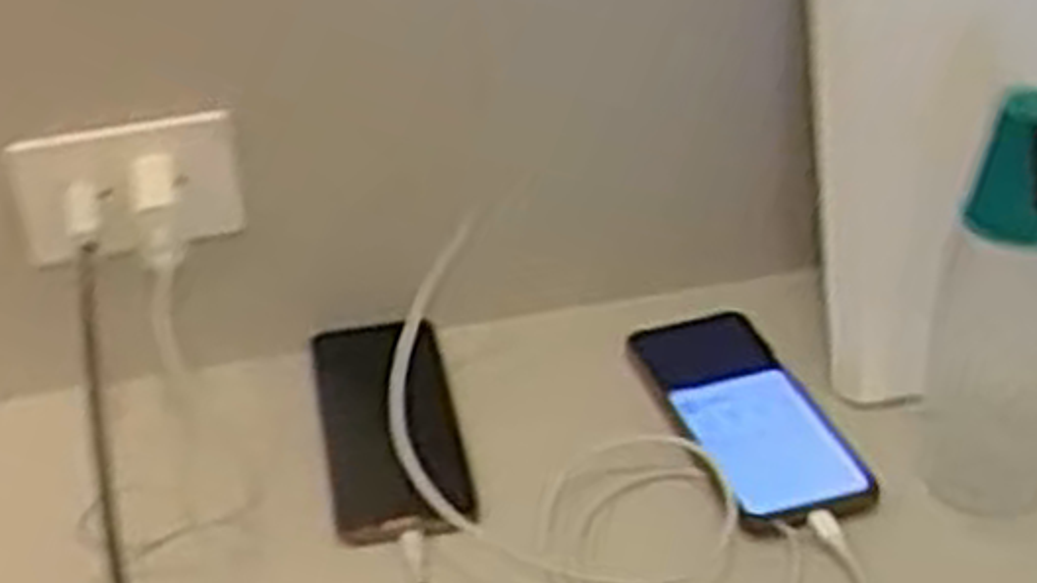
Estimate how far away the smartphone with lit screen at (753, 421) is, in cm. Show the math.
Edges: (699, 316), (840, 517)
Physical size: about 13.6 cm
Apparent size = sqrt((840 - 699)^2 + (517 - 316)^2) = 246 px
Focal length: about 1540 px
Distance = focal length * physical size / apparent size = 1540 * 13.6 / 246 = 85.1 cm
